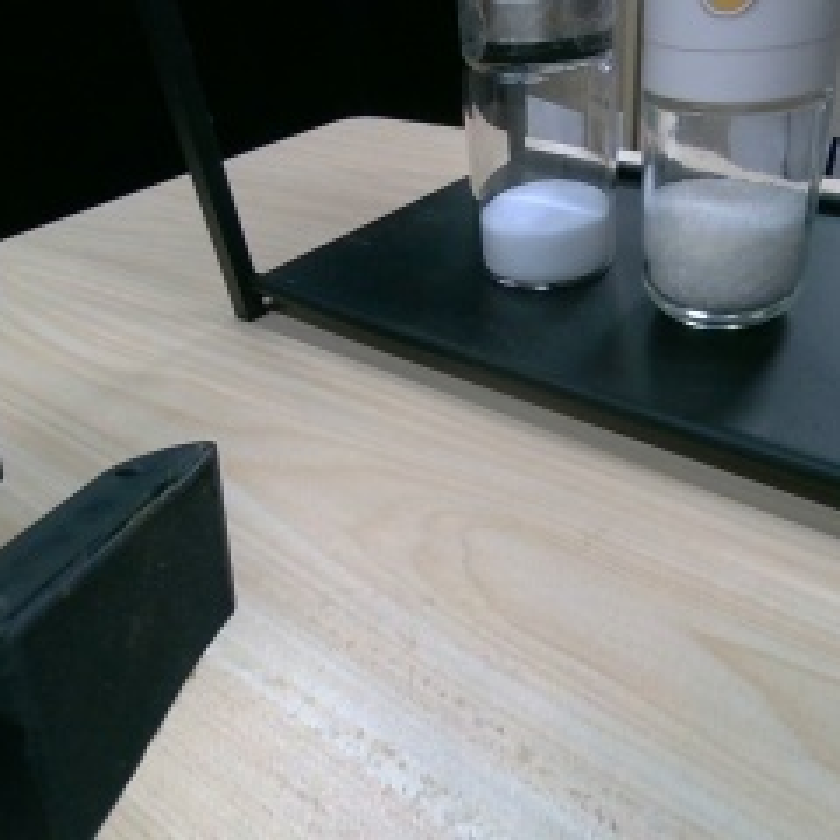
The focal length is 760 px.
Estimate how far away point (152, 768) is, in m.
0.163
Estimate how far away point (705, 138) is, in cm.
23.3
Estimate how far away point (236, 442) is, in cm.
25.8
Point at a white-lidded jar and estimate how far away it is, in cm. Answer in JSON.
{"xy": [736, 54], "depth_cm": 21.3}
